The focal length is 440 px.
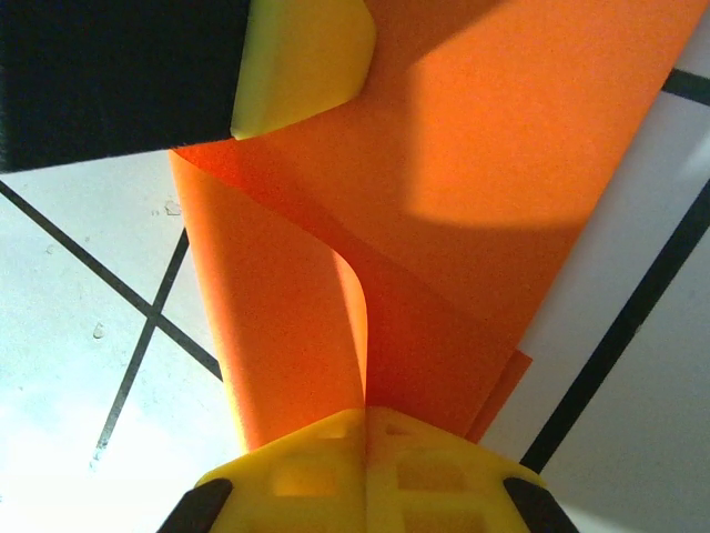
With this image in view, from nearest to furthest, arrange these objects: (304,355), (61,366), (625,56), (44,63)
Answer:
(44,63)
(625,56)
(304,355)
(61,366)

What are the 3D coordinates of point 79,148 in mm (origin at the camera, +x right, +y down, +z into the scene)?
(-39, -18, 62)

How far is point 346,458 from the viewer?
6.9 cm

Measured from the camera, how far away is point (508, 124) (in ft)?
0.274

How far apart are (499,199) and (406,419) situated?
4.6cm

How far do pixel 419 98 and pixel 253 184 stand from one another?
44 mm

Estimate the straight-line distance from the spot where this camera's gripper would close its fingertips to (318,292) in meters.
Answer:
0.032

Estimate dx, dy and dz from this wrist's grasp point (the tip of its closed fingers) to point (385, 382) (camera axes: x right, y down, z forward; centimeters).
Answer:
(0.5, -1.0, 0.1)

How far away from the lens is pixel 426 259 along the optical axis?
9.1cm

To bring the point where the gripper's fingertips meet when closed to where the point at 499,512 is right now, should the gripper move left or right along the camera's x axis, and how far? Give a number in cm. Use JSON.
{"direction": "right", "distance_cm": 1.7}

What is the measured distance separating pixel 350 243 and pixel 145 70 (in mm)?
51

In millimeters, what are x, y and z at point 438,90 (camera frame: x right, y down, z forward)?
(17, -37, 89)

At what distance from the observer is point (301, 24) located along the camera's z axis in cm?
6.8

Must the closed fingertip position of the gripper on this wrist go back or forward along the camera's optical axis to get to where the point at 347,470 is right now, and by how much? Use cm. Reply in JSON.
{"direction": "back", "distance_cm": 2.7}

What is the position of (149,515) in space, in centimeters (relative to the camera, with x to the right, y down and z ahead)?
(-6.1, 7.2, 12.8)

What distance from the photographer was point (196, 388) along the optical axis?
0.119 m

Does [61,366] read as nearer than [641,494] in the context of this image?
No

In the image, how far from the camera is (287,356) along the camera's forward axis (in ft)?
0.339

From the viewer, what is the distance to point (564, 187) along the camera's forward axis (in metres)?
0.080

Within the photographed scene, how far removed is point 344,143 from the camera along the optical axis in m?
0.097

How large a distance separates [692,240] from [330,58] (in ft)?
0.231

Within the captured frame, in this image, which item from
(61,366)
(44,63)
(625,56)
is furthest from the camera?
(61,366)

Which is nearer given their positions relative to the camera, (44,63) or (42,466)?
(44,63)

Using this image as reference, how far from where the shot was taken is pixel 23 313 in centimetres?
15.2

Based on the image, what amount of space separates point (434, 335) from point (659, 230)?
0.146 ft

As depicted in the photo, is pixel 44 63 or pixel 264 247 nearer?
pixel 44 63
